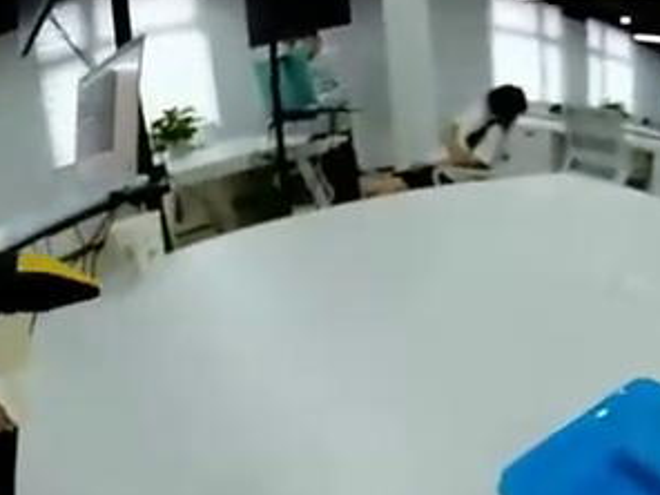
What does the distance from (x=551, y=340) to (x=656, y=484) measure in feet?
0.55

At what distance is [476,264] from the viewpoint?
0.51 m

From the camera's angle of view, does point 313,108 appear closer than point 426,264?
No

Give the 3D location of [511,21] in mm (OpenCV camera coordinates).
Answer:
(2013, -2907, 4987)

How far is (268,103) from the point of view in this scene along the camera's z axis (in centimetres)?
195.5

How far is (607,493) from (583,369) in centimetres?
12.6

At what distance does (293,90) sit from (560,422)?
68.58 inches

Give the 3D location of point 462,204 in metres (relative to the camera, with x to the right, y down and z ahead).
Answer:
(0.218, -0.080, 0.774)

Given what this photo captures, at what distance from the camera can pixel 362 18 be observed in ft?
15.21

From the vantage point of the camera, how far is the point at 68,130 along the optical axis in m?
3.76

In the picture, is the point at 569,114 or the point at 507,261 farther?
the point at 569,114

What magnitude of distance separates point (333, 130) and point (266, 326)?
2.18 metres

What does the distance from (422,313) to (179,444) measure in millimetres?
232

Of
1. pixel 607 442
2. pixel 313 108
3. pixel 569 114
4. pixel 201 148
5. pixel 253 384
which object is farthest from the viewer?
pixel 201 148

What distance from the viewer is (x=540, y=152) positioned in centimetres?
294.7

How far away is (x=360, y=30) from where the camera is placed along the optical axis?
464.8 cm

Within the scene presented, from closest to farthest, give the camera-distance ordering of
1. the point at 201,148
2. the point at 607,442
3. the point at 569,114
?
the point at 607,442
the point at 569,114
the point at 201,148

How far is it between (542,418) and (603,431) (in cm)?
7.0

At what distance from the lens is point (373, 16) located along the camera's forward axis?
465.2 centimetres

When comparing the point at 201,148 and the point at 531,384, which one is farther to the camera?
the point at 201,148

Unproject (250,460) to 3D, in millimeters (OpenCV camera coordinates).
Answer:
(-49, 122, 253)

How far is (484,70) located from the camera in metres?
4.32

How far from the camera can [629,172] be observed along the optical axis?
8.233ft
